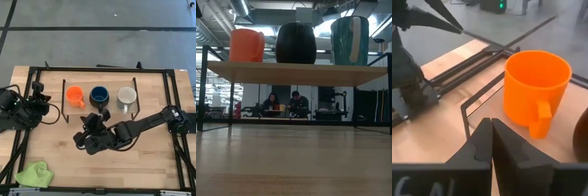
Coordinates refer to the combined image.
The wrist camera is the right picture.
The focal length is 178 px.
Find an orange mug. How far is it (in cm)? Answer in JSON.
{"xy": [534, 89], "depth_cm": 21.0}
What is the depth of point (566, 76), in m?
0.226
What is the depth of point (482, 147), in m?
0.069
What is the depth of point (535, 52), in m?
0.263
